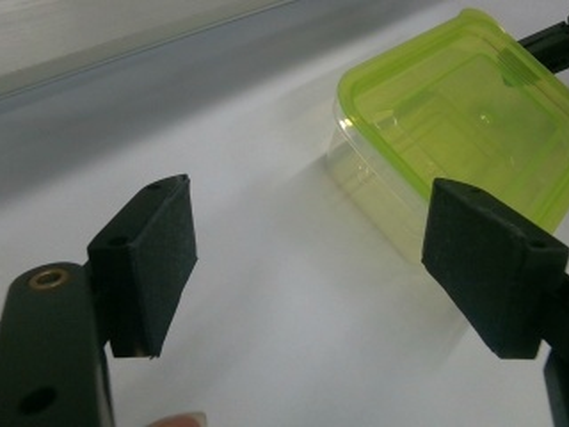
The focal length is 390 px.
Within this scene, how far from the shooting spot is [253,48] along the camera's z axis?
23.1cm

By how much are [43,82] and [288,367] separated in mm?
164

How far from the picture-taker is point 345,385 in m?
0.158

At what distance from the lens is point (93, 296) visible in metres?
0.072

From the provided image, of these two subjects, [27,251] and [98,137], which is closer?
[27,251]

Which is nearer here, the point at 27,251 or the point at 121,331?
the point at 121,331

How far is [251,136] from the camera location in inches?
7.95

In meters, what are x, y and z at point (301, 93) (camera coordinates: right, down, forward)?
(0.010, -0.071, 0.227)

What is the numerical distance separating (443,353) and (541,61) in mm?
193

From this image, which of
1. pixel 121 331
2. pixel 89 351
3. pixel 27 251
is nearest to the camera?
pixel 89 351

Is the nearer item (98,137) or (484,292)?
(484,292)

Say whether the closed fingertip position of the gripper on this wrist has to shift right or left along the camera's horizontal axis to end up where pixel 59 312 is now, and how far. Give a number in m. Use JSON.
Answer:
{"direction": "left", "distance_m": 0.047}

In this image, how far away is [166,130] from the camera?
18.7 cm

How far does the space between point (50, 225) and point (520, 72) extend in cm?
25.9

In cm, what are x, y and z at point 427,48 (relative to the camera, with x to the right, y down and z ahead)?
(7.8, -8.9, 20.9)

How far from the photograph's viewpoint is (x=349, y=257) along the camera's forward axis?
187mm

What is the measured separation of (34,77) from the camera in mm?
167

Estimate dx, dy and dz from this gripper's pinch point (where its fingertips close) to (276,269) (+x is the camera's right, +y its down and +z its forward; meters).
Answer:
(-0.013, 0.023, 0.060)

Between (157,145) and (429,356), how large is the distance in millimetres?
160

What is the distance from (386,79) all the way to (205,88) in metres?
0.094

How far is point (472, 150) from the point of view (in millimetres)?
221

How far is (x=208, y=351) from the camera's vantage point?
5.82 inches

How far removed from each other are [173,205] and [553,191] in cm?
19.1

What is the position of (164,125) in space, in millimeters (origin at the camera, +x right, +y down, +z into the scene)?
(-59, -43, 189)

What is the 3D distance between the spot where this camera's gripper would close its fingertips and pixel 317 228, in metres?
0.078

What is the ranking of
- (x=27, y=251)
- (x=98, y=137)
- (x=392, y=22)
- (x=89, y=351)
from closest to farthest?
(x=89, y=351) < (x=27, y=251) < (x=98, y=137) < (x=392, y=22)

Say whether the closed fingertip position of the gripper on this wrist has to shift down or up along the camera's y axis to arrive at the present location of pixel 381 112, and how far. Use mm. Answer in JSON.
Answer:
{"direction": "up", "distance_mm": 50}
